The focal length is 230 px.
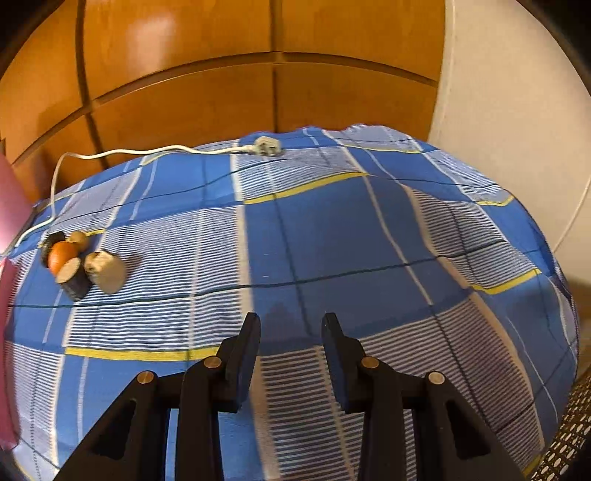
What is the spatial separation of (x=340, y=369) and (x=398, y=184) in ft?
0.659

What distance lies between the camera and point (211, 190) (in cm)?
24.7

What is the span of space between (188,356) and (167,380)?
6.2 cm

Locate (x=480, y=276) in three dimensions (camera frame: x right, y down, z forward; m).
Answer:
(0.182, 0.019, 0.162)

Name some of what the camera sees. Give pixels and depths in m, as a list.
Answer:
- pale chunk [105,271]: 0.137 m

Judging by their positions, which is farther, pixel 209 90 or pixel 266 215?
pixel 209 90

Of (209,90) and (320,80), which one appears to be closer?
(209,90)

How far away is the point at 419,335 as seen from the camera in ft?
0.430

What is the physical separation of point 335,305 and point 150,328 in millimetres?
132

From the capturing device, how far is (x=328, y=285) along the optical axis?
161 millimetres

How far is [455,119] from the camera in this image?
1.156 ft

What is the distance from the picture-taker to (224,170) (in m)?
0.250

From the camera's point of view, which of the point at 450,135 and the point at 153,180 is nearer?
the point at 153,180

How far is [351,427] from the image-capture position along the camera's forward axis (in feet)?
0.304

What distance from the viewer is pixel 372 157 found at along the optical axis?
0.319m

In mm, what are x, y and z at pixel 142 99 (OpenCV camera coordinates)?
(-275, -292, 277)

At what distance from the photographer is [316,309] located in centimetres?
14.8

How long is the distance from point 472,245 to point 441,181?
16.8cm
